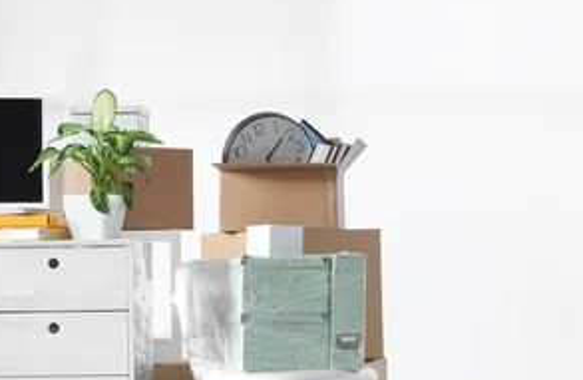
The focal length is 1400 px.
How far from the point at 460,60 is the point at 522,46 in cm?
22

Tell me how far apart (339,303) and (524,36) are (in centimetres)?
162

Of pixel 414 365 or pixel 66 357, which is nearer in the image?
pixel 66 357

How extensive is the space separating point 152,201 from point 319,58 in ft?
3.40

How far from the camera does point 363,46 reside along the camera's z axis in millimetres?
4938

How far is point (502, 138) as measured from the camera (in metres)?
4.84

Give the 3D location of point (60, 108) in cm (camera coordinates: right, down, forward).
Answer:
(-83, -29, 509)

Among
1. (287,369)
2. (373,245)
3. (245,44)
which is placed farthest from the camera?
(245,44)

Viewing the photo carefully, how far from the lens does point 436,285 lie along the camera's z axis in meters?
4.84

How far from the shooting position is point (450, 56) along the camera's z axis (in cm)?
489

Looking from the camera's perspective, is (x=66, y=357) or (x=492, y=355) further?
(x=492, y=355)

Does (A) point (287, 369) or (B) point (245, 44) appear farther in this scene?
(B) point (245, 44)

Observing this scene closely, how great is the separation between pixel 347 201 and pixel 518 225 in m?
0.60

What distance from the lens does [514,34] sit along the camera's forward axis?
15.9 feet

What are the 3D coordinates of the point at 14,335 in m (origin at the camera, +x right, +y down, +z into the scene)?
(-0.73, 0.39, 3.75)

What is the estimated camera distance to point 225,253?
4.16 metres

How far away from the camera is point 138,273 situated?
3.80m

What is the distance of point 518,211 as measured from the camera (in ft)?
15.8

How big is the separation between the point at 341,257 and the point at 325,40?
4.88 feet

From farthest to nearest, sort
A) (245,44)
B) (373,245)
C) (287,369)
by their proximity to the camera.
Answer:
(245,44)
(373,245)
(287,369)

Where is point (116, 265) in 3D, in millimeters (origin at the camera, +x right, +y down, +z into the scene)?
(-466, 202, 3762)

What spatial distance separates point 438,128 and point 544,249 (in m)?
0.56

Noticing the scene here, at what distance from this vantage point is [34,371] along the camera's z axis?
374 cm
